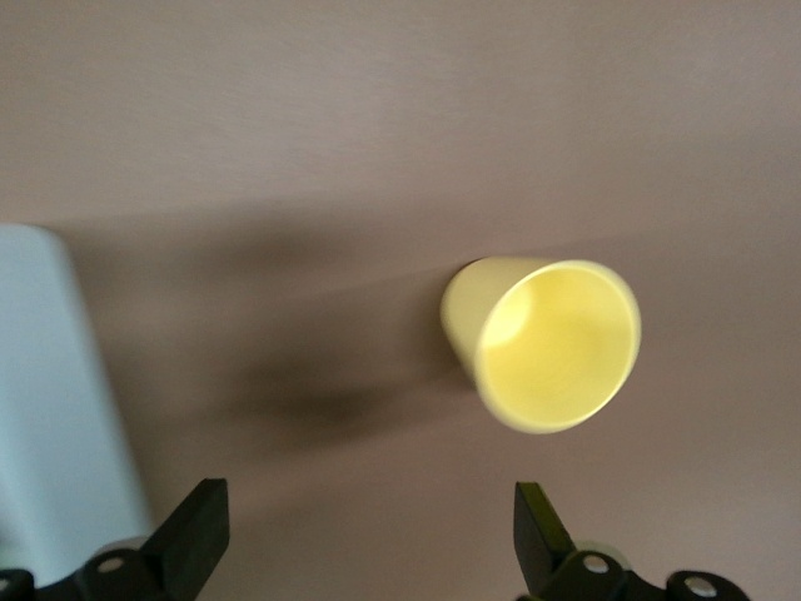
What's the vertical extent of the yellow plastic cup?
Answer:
0.071 meters.
